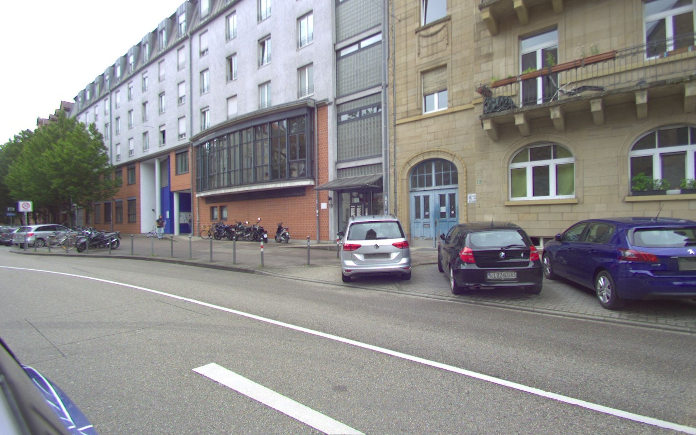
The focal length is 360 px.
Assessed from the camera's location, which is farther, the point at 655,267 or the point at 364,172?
the point at 364,172

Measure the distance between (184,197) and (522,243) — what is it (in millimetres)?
31043

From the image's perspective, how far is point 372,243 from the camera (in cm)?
848

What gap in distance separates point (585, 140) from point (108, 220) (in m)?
45.4

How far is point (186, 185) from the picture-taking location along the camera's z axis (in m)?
28.6

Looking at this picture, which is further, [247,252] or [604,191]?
[247,252]

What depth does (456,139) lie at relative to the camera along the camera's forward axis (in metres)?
14.1

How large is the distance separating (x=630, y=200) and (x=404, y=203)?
302 inches

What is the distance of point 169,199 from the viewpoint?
31555 mm

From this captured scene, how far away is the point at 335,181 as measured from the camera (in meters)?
18.3

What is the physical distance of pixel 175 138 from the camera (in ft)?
98.0

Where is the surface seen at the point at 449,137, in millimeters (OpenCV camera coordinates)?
(4241, -3009, 14305)

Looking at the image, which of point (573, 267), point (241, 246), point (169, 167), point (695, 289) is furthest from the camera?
point (169, 167)

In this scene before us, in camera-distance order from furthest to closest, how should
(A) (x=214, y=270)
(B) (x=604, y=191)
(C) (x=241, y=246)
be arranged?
(C) (x=241, y=246) > (A) (x=214, y=270) > (B) (x=604, y=191)

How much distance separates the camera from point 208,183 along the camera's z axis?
24.8 meters

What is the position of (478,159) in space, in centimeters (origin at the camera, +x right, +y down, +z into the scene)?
(496, -202, 1320)

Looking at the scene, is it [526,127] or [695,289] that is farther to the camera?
[526,127]

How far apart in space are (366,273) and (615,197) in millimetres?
7958

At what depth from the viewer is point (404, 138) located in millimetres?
15710

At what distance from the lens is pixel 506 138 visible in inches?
493

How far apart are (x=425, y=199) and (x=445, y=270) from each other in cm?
633

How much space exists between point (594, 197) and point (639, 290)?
6.56m

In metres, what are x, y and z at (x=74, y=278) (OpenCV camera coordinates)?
(-7.97, 1.79, 10.74)
